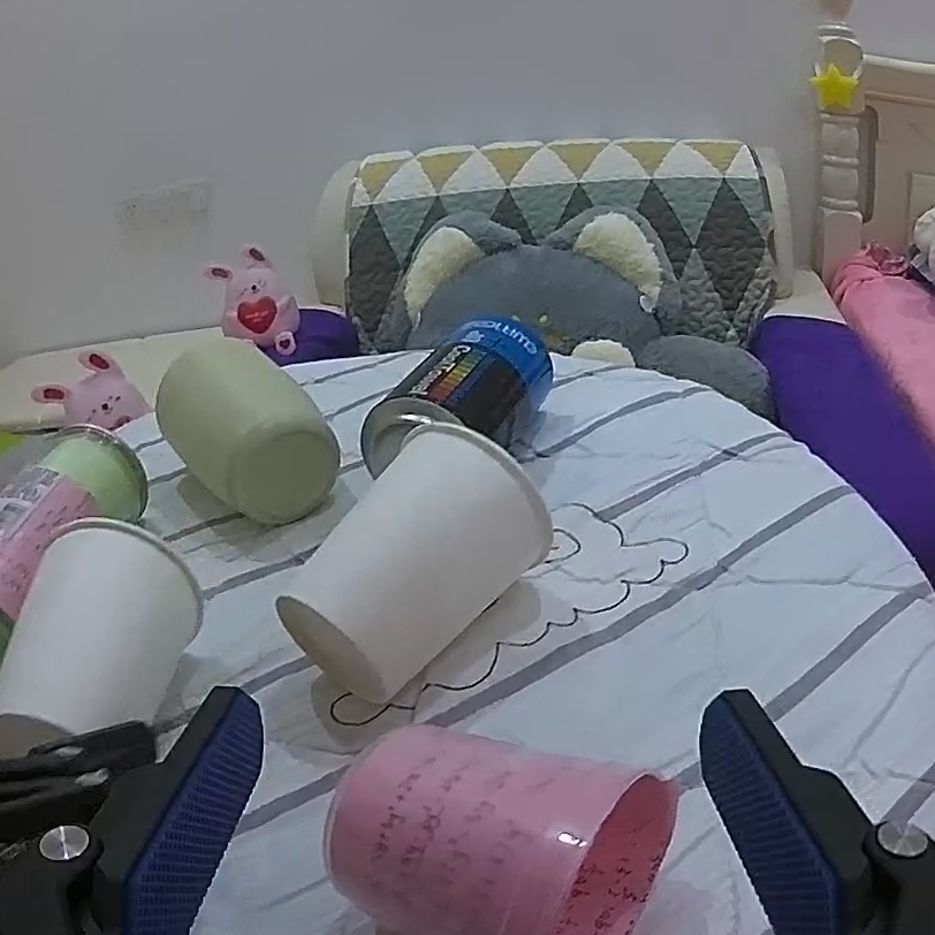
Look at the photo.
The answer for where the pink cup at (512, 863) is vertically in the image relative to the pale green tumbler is down.
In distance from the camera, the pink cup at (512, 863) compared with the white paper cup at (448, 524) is closer.
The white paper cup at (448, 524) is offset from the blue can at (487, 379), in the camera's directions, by 0.014 m left, 0.067 m down and 0.093 m back.
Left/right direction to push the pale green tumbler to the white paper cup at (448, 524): right.
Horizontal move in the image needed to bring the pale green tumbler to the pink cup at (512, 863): right.
